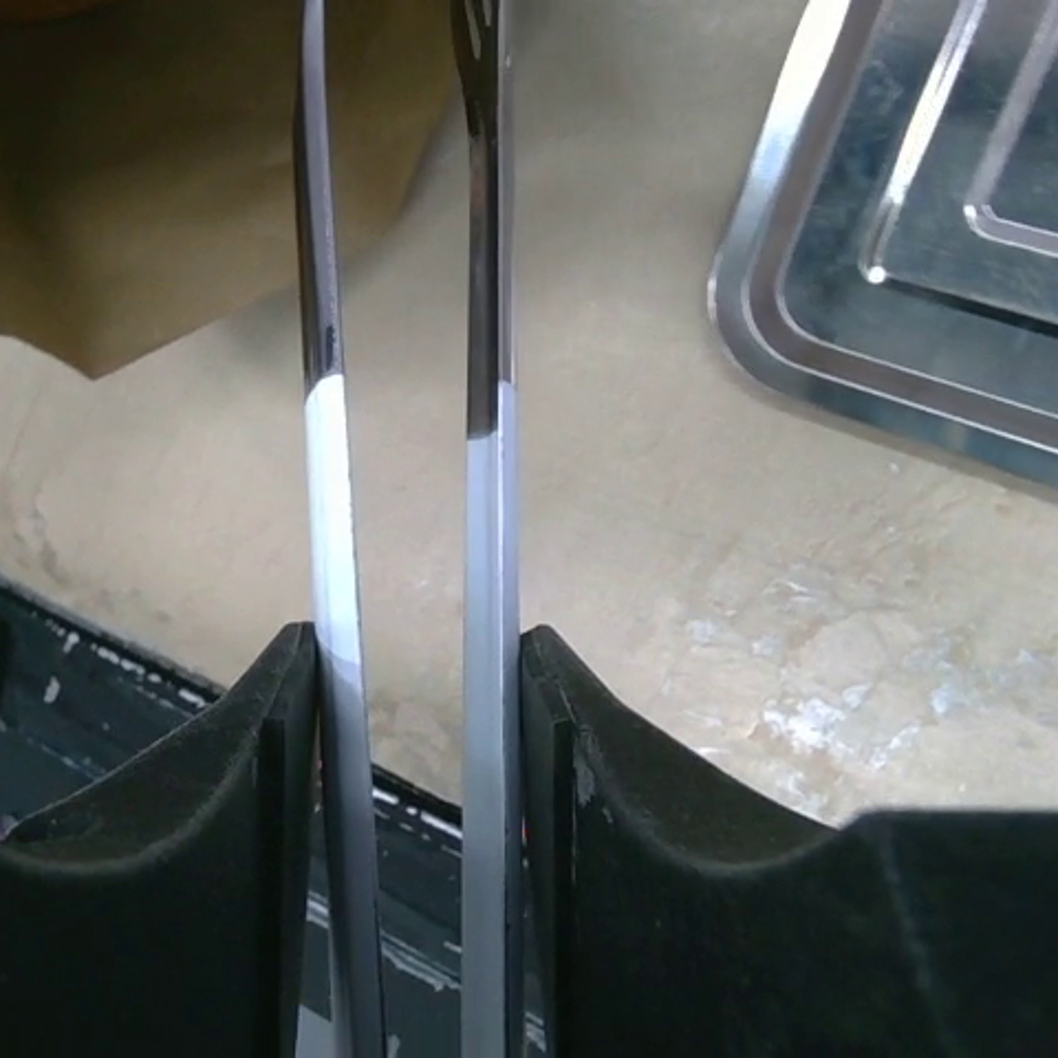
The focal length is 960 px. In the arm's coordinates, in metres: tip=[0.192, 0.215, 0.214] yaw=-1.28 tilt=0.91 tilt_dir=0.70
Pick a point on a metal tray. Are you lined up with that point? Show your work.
Metal tray: pixel (1034, 263)
Spot straight below the gripper: (694, 540)
Error right in the image ≈ 0.097 m
Error up in the image ≈ 0.085 m
Image right, in the arm's axes = (cos(yaw), sin(yaw)) = (cos(-1.28), sin(-1.28)) = (0.287, -0.958)
Image up, in the arm's axes = (-sin(yaw), cos(yaw)) = (0.958, 0.287)
Move = error right · image right + error up · image up = 0.097 · (0.287, -0.958) + 0.085 · (0.958, 0.287) = (0.109, -0.069) m
Goal = tip + move = (0.192, 0.215) + (0.109, -0.069) = (0.301, 0.146) m
Distance to move = √(0.109² + (-0.069)²) = 0.129 m
Lined up (within 0.02 m)? 0.129 ≥ 0.02, so no
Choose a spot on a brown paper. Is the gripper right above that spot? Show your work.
Brown paper: pixel (67, 197)
Spot straight below the gripper: (694, 540)
Error right in the image ≈ -0.242 m
Error up in the image ≈ 0.136 m
Image right, in the arm's axes = (cos(yaw), sin(yaw)) = (cos(-1.28), sin(-1.28)) = (0.287, -0.958)
Image up, in the arm's axes = (-sin(yaw), cos(yaw)) = (0.958, 0.287)
Move = error right · image right + error up · image up = -0.242 · (0.287, -0.958) + 0.136 · (0.958, 0.287) = (0.061, 0.271) m
Goal = tip + move = (0.192, 0.215) + (0.061, 0.271) = (0.253, 0.486) m
Distance to move = √(0.061² + 0.271²) = 0.278 m
Lined up (within 0.02 m)? 0.278 ≥ 0.02, so no
